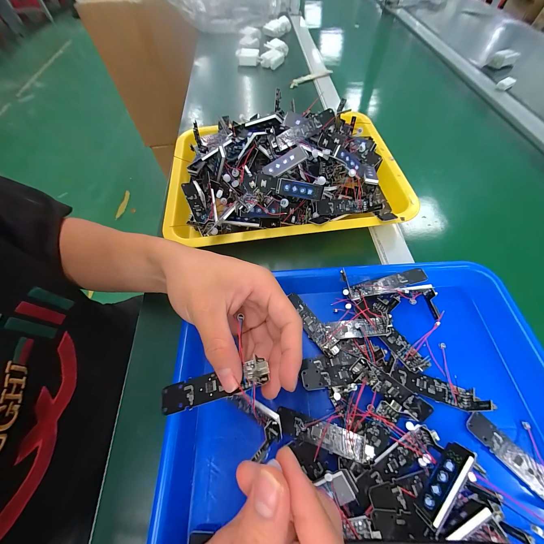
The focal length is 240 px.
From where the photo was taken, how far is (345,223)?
0.29 meters

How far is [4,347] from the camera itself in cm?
21.1

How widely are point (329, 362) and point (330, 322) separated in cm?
4.1

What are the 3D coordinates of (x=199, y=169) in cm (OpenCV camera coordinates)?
(-10.7, -15.2, 35.0)

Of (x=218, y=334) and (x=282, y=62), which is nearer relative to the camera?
(x=218, y=334)

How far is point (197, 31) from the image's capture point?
0.74 m

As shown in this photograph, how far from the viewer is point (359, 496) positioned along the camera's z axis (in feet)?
0.58

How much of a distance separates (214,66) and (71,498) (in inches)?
43.27

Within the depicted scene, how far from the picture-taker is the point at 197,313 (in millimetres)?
159

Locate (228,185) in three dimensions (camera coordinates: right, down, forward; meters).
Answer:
(-0.055, -0.111, 0.301)

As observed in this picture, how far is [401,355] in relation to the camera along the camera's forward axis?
8.89 inches

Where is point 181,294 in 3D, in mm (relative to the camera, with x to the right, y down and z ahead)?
(-66, 16, 172)

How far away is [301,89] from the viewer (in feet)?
1.91

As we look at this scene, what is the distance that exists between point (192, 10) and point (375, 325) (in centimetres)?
111.3

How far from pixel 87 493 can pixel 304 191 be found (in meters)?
0.51

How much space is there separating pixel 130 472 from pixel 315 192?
328 millimetres

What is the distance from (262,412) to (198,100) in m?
1.13

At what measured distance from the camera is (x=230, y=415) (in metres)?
0.22

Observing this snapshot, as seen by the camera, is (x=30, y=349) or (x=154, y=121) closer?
(x=30, y=349)

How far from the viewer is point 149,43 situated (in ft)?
2.63

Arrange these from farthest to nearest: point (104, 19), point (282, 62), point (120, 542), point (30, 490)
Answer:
1. point (104, 19)
2. point (282, 62)
3. point (30, 490)
4. point (120, 542)

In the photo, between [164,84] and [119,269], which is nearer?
[119,269]

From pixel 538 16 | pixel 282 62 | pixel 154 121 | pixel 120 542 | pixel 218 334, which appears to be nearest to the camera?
pixel 218 334
